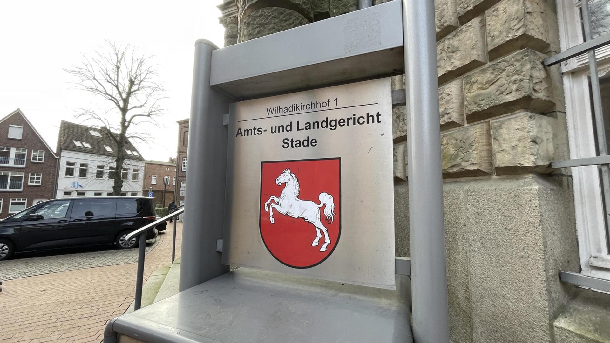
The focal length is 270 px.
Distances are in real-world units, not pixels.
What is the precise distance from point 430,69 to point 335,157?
571 mm

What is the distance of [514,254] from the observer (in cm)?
139

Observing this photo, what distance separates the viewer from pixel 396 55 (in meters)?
1.23

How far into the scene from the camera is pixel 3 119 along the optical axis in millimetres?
27250

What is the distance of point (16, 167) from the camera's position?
26734 millimetres

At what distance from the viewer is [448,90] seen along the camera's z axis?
184 centimetres

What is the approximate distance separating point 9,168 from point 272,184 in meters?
38.1

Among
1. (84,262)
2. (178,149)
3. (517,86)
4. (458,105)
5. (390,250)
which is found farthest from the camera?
(178,149)

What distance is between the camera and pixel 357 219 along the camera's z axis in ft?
4.28

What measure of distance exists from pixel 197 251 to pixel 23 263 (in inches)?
374

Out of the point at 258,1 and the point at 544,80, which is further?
the point at 258,1

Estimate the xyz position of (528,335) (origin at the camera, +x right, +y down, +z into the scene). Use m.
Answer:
(1.10, 0.81, 1.32)

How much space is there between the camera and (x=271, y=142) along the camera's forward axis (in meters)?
1.57

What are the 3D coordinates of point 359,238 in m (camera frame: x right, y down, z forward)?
(0.26, 0.32, 1.29)

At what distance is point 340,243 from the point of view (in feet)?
4.37

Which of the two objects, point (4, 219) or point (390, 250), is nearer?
point (390, 250)

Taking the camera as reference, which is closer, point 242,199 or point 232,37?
point 242,199

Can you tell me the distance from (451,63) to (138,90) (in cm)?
2059

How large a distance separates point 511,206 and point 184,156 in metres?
39.8

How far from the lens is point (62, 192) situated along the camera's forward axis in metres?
28.9

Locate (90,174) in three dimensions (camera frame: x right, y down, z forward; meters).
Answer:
(-23.94, 0.28, 29.95)

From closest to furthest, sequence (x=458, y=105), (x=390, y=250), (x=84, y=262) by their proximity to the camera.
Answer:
1. (x=390, y=250)
2. (x=458, y=105)
3. (x=84, y=262)

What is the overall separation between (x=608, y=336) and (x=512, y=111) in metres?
1.09
